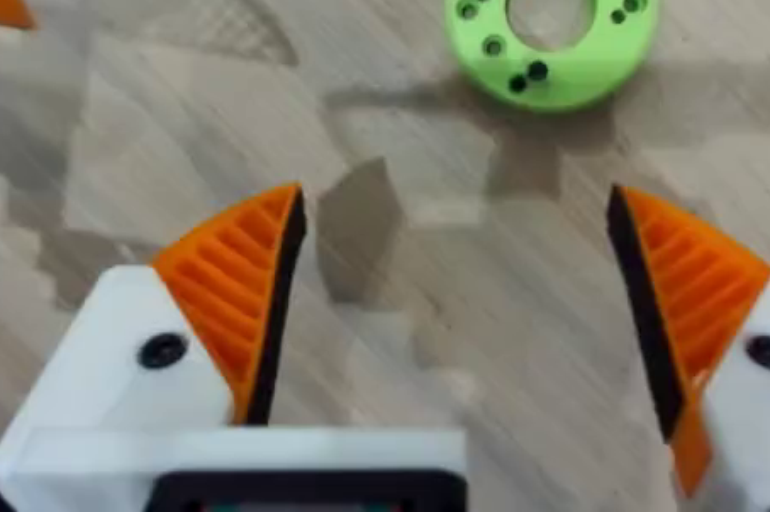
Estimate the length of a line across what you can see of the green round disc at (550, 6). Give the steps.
True size ≈ 8.7 cm
Edge pixels: (446, 6), (657, 6)
Apparent size = 657 - 446 = 211 px
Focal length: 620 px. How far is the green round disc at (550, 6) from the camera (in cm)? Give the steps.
Depth = focal length · true size / apparent size = 620 · 8.7 / 211 = 25.6 cm
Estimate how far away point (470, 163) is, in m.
0.286
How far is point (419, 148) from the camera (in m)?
0.286
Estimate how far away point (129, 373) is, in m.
0.134
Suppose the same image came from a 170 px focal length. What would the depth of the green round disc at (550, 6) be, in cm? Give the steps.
Depth = focal length · true size / apparent size = 170 · 8.7 / 211 = 7.0 cm
